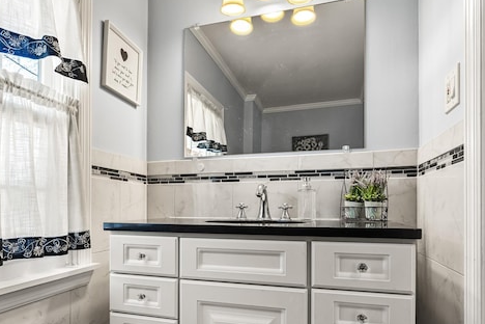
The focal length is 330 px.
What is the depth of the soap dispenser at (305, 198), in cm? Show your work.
Endpoints: (306, 177), (307, 219)
Actual size ≈ 21.6 cm
Apparent size = √((307 − 306)² + (219 − 177)²) = 42 px
Depth = focal length × actual size ÷ apparent size = 330 × 21.6 ÷ 42 = 169.7 cm
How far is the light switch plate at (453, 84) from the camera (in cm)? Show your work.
Endpoints: (458, 62), (445, 113)
Actual size ≈ 17.7 cm
Apparent size = √((458 − 445)² + (113 − 62)²) = 53 px
Depth = focal length × actual size ÷ apparent size = 330 × 17.7 ÷ 53 = 110.2 cm
